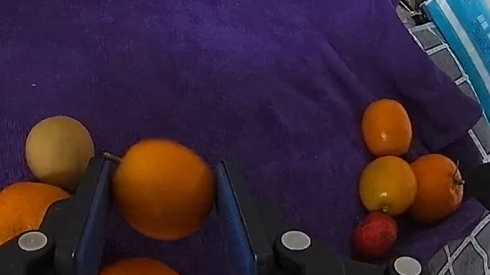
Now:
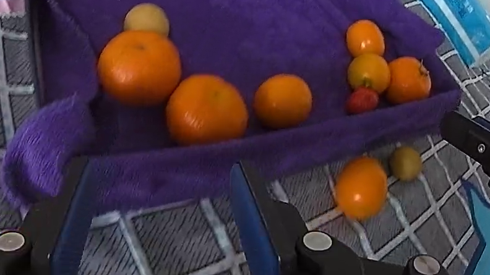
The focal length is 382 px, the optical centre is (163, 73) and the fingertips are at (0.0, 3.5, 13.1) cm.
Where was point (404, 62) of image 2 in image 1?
[434, 164]
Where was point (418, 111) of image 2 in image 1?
[444, 232]
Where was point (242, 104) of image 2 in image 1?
out of view
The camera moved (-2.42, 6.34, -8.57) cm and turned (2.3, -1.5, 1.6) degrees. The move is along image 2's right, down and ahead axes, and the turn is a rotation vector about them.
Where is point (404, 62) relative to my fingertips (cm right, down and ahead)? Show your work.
Match in image 1: (434, 164)
Lens distortion: too large to triangulate
Estimated depth ≈ 24.9 cm
Right of the camera ≈ 18.3 cm
Down from the camera ≈ -0.8 cm
From the fingertips = (right, down, depth) − fingertips = (18.3, -0.8, 24.9) − (0.0, 3.5, 13.1) = (18.3, -4.3, 11.8) cm
Between the fingers? no
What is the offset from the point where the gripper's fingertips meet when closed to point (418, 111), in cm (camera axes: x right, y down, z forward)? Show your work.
Match in image 1: (444, 232)
Lens distortion: too large to triangulate
Estimated depth ≈ 22.4 cm
Right of the camera ≈ 17.9 cm
Down from the camera ≈ 2.7 cm
From the fingertips = (right, down, depth) − fingertips = (17.9, 2.7, 22.4) − (0.0, 3.5, 13.1) = (17.9, -0.8, 9.3) cm
Between the fingers? no
